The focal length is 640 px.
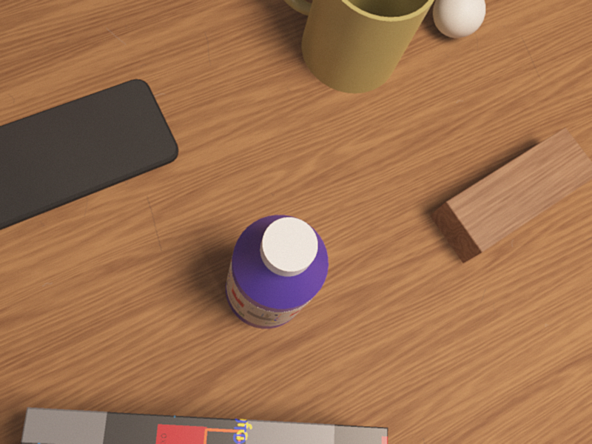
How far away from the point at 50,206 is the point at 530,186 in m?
0.352

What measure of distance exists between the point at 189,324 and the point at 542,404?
0.868 feet

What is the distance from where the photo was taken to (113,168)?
46.5cm

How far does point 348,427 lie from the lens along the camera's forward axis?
37.0cm

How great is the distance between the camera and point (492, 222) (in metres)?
0.468

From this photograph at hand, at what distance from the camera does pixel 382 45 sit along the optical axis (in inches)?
17.96

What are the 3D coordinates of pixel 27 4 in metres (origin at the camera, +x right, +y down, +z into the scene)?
(-0.211, -0.171, 0.502)

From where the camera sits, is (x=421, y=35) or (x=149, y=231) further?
(x=421, y=35)

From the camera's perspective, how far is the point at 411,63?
1.770 ft

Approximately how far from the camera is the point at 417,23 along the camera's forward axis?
44.9 cm

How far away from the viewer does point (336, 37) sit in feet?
1.514

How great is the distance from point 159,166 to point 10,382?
179 millimetres

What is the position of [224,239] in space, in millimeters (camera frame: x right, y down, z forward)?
(-53, 13, 470)

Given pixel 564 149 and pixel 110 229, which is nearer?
pixel 110 229

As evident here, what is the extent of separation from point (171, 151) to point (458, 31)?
255 millimetres

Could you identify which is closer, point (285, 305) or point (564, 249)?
point (285, 305)

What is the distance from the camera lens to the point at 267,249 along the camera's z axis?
342 mm

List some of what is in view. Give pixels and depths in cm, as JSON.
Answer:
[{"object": "bottle", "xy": [275, 271], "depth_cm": 34.7}, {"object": "block", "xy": [513, 194], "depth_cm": 47.7}]
